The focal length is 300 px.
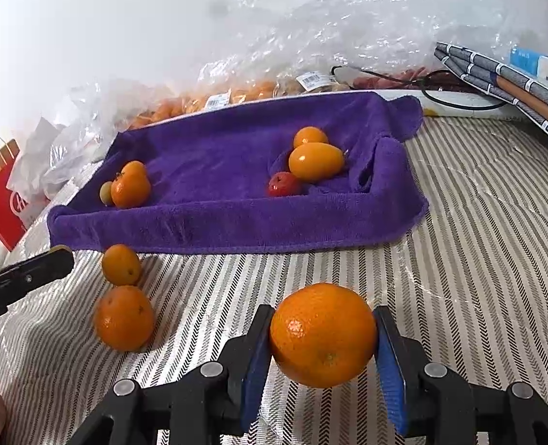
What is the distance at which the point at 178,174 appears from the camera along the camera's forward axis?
0.320 m

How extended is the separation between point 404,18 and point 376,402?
0.469 metres

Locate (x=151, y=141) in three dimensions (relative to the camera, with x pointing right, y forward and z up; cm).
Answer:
(-18.2, 39.7, 11.7)

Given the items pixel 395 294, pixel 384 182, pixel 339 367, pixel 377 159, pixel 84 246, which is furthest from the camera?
pixel 84 246

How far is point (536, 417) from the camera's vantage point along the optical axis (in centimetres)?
3.9

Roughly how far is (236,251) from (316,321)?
117 mm

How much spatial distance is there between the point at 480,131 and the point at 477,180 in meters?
0.112

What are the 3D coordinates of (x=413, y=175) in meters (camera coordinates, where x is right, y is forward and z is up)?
(0.115, 0.227, 0.041)

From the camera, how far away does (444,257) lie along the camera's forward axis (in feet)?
0.515

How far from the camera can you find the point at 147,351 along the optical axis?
0.525 feet

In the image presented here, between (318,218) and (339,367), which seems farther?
(318,218)

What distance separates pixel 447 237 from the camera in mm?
168

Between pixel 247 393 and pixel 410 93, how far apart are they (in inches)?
13.86

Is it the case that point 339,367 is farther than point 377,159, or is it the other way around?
point 377,159

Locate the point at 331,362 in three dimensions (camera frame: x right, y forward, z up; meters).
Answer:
(0.018, 0.091, -0.047)

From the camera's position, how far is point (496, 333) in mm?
111

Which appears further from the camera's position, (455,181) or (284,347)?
(455,181)

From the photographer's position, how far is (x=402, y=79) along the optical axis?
332mm

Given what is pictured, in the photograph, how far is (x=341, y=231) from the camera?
172mm

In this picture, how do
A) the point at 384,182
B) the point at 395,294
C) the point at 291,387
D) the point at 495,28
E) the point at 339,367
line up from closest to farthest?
the point at 339,367 → the point at 291,387 → the point at 395,294 → the point at 384,182 → the point at 495,28

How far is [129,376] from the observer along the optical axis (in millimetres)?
147

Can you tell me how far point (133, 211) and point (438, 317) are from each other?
0.722 ft

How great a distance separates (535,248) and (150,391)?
8.65 inches
